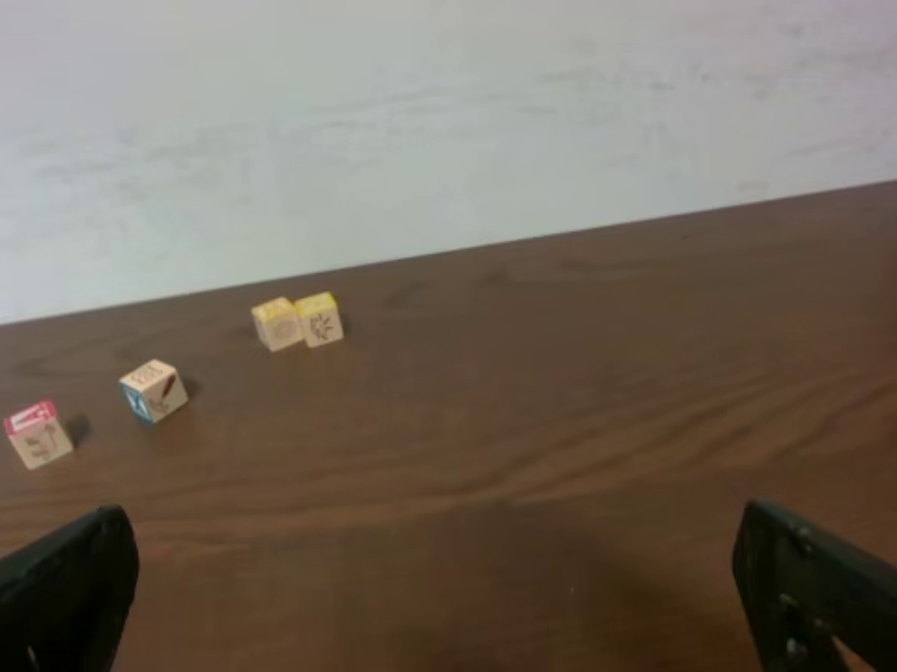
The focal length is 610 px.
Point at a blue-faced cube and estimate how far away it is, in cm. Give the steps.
Position in the image: (152, 391)
Endpoints: (129, 406), (179, 376)
Span in the image = sqrt((179 - 129)^2 + (406 - 376)^2) = 58 px
True span ≈ 3.9 cm
Distance from the camera = focal length * true span / span in the image = 610 * 3.9 / 58 = 41.0 cm
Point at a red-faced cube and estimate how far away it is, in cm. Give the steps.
Position in the image: (38, 434)
Endpoints: (24, 408), (51, 462)
Span in the image = sqrt((51 - 24)^2 + (462 - 408)^2) = 60 px
True span ≈ 4.0 cm
Distance from the camera = focal length * true span / span in the image = 610 * 4.0 / 60 = 40.7 cm
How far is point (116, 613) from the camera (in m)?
0.089
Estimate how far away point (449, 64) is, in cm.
52.3
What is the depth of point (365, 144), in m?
0.549
